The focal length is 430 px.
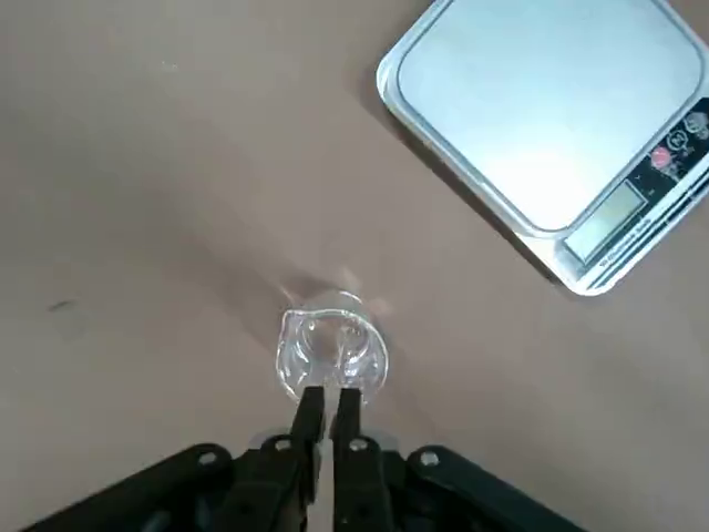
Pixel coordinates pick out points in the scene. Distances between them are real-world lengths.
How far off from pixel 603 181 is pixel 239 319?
0.243 m

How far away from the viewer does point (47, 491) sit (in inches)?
12.09

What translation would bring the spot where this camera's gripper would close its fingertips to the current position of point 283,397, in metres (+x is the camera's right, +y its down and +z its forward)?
(-0.043, 0.037, 0.146)

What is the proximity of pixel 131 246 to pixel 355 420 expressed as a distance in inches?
8.84

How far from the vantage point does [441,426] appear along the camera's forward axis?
31.0 centimetres

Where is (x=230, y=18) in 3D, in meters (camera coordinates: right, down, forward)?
(-0.077, -0.157, 0.263)

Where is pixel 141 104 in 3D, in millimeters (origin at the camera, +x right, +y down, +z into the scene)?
(-136, -106, 269)

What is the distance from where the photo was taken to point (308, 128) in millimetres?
275

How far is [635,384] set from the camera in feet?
1.015

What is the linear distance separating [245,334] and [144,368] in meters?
0.075

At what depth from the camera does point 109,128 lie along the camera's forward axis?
0.886 feet

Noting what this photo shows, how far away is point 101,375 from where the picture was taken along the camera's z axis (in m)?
0.295

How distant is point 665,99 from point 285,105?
22.4 centimetres

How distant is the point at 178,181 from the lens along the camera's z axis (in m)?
0.277

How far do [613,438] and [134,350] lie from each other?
1.149 ft

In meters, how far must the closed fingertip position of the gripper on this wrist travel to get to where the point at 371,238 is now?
0.151

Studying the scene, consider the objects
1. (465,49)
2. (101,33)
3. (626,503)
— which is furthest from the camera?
(626,503)

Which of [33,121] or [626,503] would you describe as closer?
[33,121]

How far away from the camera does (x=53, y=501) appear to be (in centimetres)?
30.9

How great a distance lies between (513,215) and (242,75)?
0.617ft

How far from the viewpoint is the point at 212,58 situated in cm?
26.6

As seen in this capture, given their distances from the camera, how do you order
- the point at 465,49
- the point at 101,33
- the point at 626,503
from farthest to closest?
the point at 626,503
the point at 101,33
the point at 465,49

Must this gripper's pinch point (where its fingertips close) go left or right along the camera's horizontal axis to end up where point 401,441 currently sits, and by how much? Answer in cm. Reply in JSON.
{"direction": "right", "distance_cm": 4.1}

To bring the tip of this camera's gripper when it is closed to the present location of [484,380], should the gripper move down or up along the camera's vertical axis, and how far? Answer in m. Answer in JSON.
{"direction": "down", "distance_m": 0.027}

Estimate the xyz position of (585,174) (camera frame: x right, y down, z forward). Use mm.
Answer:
(134, -57, 249)

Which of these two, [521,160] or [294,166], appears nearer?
[521,160]

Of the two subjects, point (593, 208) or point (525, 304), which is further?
point (525, 304)
